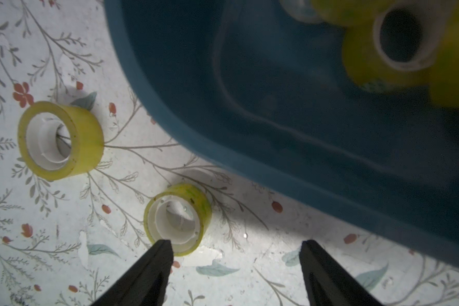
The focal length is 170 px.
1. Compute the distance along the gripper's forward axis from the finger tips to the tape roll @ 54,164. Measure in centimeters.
4.1 cm along the approach axis.
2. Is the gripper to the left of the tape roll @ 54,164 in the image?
no
